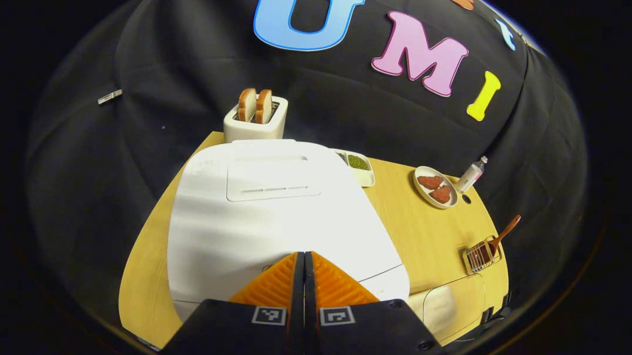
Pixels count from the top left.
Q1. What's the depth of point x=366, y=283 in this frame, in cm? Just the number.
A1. 14.6

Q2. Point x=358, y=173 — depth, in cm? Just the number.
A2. 53.6

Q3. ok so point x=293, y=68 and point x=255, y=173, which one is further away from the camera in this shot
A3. point x=293, y=68

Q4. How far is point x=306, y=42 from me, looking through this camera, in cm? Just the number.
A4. 40.1

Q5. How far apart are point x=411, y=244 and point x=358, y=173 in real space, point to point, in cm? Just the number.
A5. 27.0

